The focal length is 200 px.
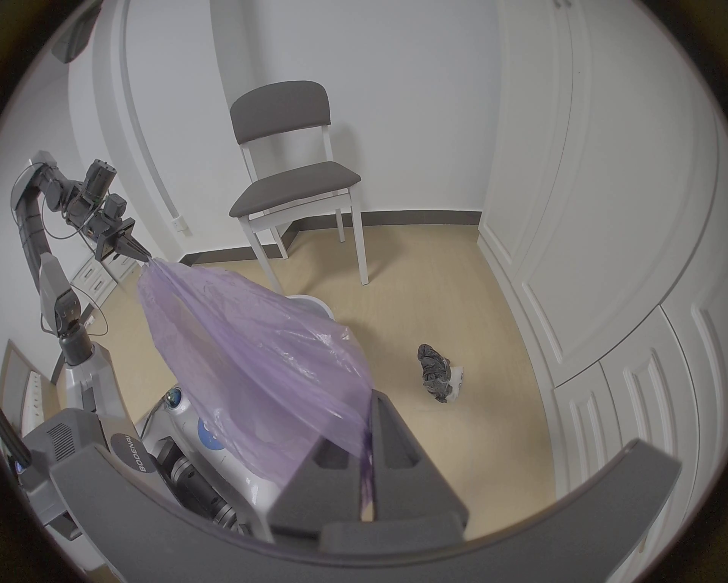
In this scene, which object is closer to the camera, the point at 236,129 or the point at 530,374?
the point at 530,374

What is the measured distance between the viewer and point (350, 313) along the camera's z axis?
2.395 ft

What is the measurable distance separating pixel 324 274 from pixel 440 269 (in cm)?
53.3

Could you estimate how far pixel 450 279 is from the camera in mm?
800

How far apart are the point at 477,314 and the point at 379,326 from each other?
0.369 m

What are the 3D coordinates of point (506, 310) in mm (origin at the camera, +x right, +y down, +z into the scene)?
(559, 73, 659)

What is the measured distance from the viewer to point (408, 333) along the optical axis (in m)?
0.648

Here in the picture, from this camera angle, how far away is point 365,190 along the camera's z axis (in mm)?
1020

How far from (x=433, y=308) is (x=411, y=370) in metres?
0.258

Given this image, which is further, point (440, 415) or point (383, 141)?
point (383, 141)

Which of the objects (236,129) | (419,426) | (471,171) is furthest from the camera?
(471,171)

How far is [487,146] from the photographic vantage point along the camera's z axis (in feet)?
2.463

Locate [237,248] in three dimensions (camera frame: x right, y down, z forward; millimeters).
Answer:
(-734, -252, 1002)

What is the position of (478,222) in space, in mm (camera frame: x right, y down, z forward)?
(715, -431, 1075)

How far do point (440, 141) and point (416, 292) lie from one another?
76.6cm

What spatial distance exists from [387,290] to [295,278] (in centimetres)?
43.7

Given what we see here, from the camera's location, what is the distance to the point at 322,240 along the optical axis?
1.106 meters

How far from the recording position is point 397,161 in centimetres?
88.7

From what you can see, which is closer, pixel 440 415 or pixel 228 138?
pixel 440 415

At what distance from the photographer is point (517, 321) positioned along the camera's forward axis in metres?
0.603

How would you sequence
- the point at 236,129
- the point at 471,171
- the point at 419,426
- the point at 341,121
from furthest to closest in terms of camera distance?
the point at 471,171 > the point at 341,121 > the point at 236,129 > the point at 419,426

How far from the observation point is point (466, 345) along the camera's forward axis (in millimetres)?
589

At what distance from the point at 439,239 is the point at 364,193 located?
0.494 meters
